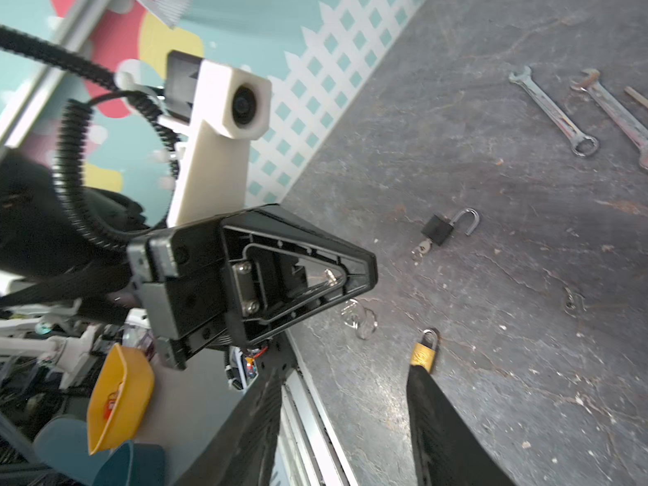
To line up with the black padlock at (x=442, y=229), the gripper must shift right.
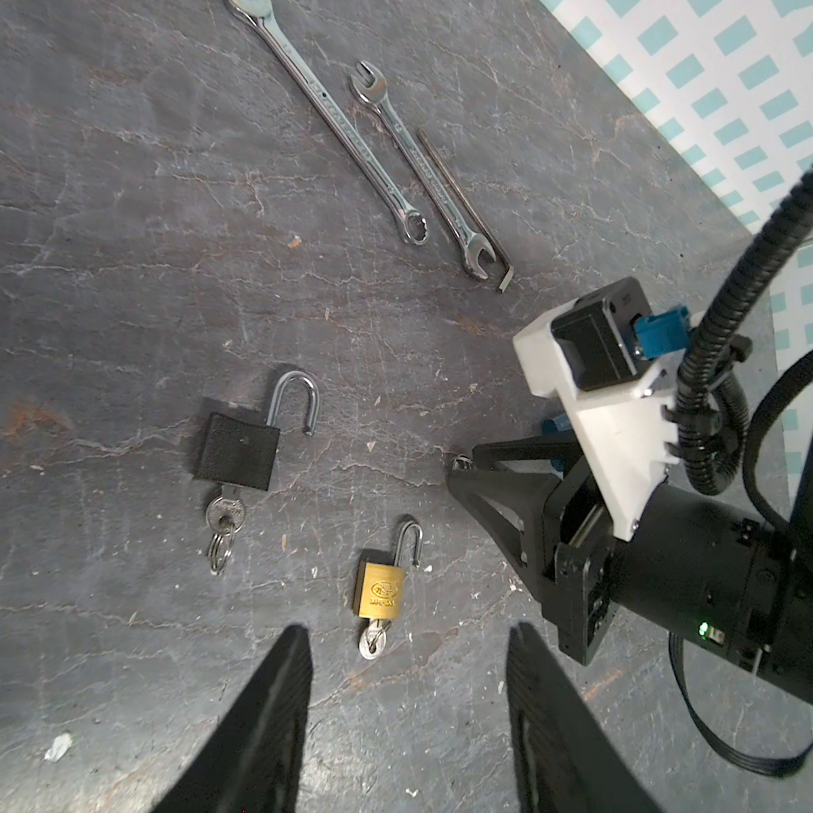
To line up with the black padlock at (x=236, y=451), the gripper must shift left.
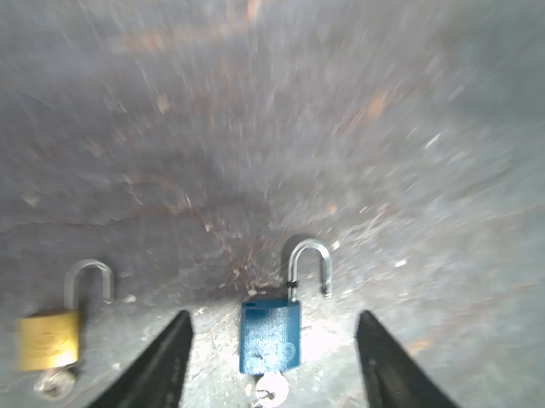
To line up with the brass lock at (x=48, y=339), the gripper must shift left.
